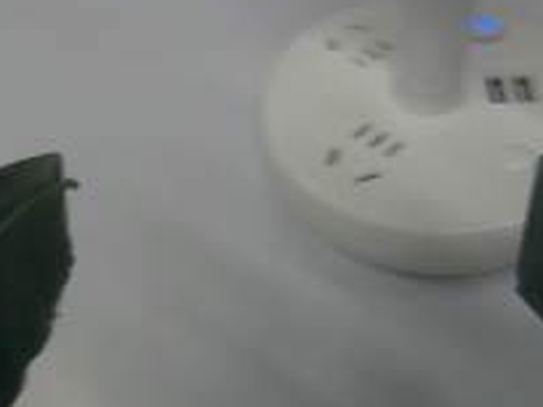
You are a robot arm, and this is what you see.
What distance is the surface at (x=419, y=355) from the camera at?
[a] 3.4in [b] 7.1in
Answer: [b] 7.1in
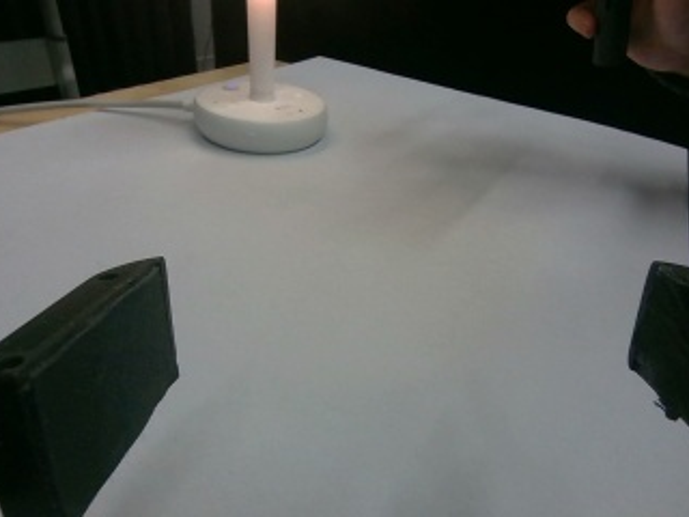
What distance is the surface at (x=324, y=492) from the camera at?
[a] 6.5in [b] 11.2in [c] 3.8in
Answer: [a] 6.5in
